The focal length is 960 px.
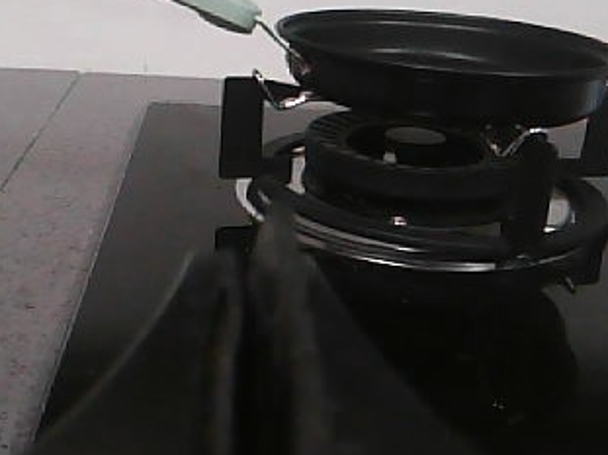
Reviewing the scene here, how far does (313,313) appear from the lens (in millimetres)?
103

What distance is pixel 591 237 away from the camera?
0.449 metres

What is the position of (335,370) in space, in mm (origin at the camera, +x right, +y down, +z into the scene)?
(3, 13, 91)

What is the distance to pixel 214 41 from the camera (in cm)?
73.0

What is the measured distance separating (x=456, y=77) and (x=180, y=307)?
30.2 centimetres

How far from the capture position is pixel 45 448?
0.245ft

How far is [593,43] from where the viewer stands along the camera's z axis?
1.564 feet

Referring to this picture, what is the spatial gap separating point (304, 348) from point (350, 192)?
35.2cm

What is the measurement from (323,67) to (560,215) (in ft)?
0.463

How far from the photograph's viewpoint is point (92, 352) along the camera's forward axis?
0.339 m

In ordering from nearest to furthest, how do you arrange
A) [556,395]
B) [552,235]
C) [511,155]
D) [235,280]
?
[235,280] < [556,395] < [511,155] < [552,235]

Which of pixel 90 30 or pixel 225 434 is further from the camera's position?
pixel 90 30

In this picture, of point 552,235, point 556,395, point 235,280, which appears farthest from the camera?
point 552,235

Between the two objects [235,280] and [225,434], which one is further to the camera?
[235,280]

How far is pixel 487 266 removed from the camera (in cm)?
41.5

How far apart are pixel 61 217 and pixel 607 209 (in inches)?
10.38

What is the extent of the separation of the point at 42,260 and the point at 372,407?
343 millimetres

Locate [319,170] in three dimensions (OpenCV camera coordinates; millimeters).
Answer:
(7, -27, 456)

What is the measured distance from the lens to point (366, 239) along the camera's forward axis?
16.36 inches

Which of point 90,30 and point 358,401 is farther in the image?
point 90,30

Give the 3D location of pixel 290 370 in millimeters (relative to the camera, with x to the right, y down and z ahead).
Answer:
(-1, 14, 95)

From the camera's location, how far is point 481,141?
1.399 ft

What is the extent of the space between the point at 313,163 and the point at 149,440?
387 millimetres
